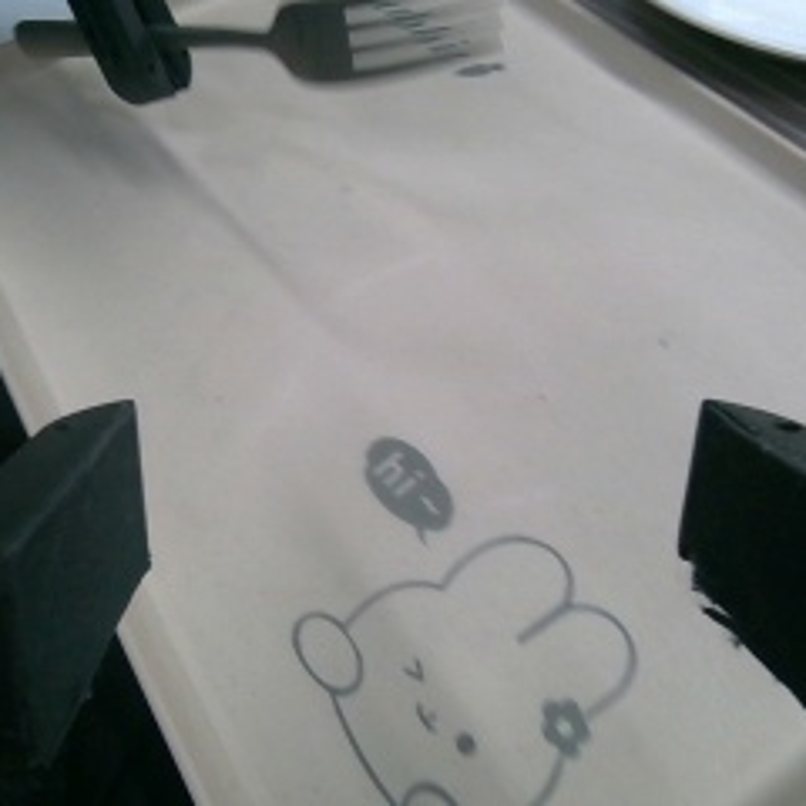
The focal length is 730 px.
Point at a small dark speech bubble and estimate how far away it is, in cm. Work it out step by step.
Position in the image: (401, 478)
Opposite edges: (371, 448), (444, 521)
Size in pixels = sqrt((444 - 371)^2 + (521 - 448)^2) = 103 px
Actual size ≈ 3.0 cm
Distance from the camera = focal length * actual size / size in pixels = 730 * 3.0 / 103 = 21.3 cm
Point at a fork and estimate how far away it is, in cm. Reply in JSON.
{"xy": [424, 41], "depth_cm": 31.6}
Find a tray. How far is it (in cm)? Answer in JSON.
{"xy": [414, 290], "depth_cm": 24.4}
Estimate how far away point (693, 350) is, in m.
0.225
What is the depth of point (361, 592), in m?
0.191
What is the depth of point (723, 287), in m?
0.237
